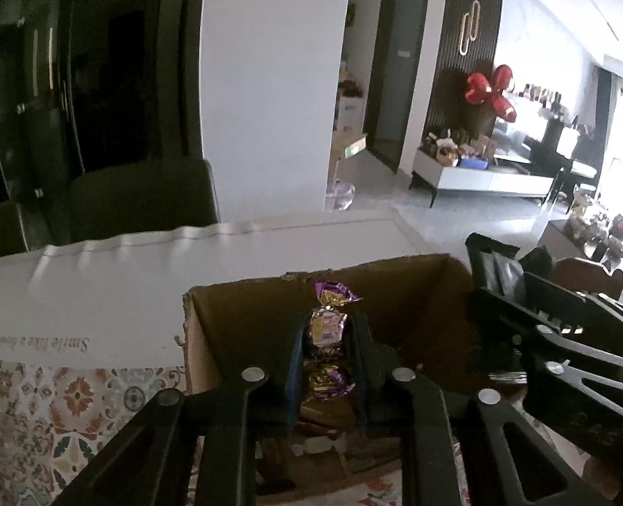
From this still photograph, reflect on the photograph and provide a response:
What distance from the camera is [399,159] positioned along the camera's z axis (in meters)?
2.631

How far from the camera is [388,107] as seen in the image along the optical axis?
2.739 m

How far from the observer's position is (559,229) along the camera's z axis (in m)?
1.299

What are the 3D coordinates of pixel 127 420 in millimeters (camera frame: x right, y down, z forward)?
(-207, 184, 223)

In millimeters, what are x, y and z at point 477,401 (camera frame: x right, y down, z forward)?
(46, 42, 62)

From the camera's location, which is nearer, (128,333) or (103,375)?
(103,375)

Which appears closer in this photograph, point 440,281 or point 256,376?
point 256,376

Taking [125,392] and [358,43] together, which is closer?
[125,392]

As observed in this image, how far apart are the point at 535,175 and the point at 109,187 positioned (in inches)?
134.99

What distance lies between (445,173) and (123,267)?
2.141 m

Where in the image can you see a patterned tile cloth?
(55, 402)

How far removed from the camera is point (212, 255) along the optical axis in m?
0.449

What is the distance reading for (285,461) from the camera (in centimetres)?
21.1

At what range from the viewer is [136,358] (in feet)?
0.948

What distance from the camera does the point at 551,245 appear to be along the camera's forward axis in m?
1.351

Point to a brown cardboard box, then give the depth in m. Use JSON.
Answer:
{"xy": [248, 310], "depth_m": 0.211}

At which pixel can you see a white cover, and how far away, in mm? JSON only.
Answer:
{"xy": [101, 286], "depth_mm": 370}

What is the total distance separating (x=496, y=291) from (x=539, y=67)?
3479 millimetres

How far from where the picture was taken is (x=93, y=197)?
46.9cm

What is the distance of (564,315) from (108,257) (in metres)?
0.604
